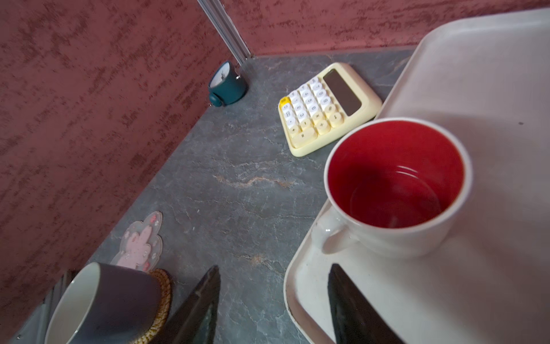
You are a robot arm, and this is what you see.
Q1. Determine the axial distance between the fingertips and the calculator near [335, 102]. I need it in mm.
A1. 222 millimeters

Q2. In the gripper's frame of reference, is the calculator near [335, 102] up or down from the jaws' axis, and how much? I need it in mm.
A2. up by 41 millimeters

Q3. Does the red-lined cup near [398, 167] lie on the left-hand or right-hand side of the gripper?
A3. right

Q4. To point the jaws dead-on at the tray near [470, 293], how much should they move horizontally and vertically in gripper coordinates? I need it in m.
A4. right by 0.146 meters; down by 0.052 meters

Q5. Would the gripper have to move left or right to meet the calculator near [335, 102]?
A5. right

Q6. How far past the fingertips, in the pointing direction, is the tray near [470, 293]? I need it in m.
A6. 0.023 meters

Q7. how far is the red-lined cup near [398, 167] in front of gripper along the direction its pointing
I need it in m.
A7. 0.101 meters

